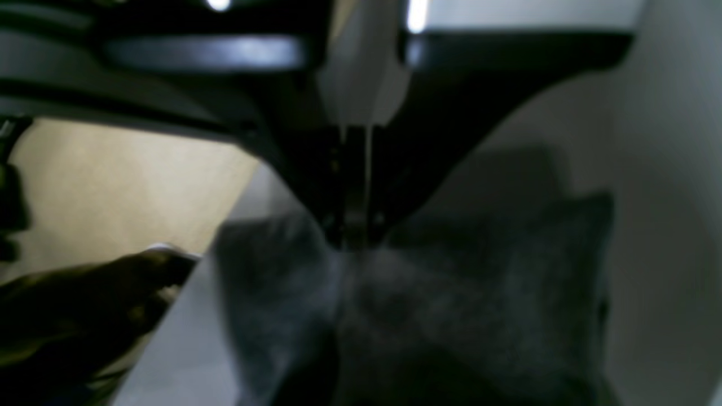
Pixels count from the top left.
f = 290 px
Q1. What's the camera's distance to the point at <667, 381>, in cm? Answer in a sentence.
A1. Along the camera's viewing axis, the point at <667, 381> is 12.8 centimeters out.

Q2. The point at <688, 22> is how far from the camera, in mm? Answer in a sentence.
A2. Relative to the camera, the point at <688, 22> sits at a depth of 118 millimeters.

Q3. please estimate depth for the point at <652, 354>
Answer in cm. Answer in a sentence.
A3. The camera sees the point at <652, 354> at a depth of 12.9 centimeters.

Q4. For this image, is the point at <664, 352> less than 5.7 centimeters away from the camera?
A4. No.

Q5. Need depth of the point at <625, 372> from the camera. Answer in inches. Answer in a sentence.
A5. The camera sees the point at <625, 372> at a depth of 5.2 inches.

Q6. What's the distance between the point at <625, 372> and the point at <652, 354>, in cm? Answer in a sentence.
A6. The 3D distance between the point at <625, 372> and the point at <652, 354> comes to 1.4 centimeters.

